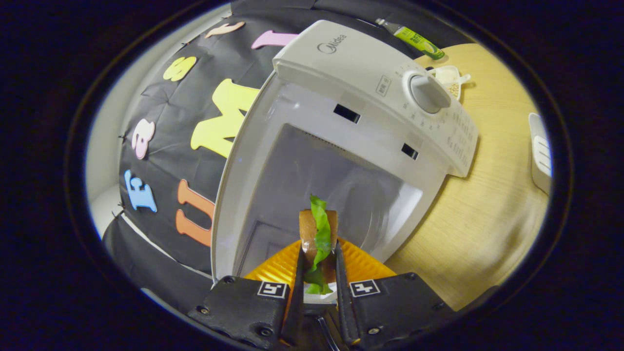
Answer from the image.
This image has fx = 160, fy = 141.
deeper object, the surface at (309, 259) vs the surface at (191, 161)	surface at (191, 161)
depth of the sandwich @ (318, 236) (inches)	4.7
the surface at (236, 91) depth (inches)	17.6
